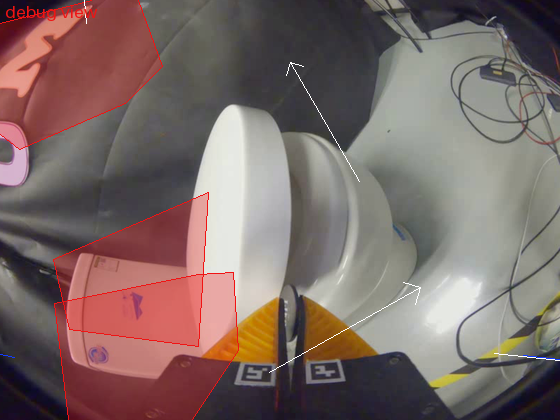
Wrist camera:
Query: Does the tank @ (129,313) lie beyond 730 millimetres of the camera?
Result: no
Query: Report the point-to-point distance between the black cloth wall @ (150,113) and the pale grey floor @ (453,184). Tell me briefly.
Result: roughly 823 millimetres
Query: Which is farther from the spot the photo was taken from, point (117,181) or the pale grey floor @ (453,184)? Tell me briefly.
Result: Point (117,181) is further.
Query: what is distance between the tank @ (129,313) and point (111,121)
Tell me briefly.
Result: Estimated: 562 millimetres.
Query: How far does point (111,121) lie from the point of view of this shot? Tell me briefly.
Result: I'd estimate 473 millimetres.
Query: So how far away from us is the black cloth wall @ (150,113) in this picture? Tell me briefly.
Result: Somewhere near 506 millimetres.
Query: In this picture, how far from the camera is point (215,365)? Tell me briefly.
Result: 64 millimetres or so.
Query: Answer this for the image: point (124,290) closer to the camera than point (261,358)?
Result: no
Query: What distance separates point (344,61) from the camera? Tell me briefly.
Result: 574 millimetres, roughly.
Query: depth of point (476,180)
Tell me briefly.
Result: It's about 411 millimetres away.
